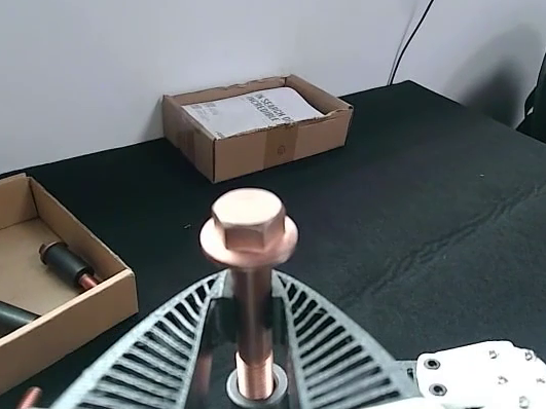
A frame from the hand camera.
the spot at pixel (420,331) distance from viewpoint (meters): 0.362
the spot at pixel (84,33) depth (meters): 0.427
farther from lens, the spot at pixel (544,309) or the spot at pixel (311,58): spot at pixel (311,58)
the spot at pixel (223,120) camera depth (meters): 0.508
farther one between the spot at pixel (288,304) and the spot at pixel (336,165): spot at pixel (336,165)
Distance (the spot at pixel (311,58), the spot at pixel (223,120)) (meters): 0.181
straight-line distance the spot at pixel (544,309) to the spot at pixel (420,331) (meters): 0.133
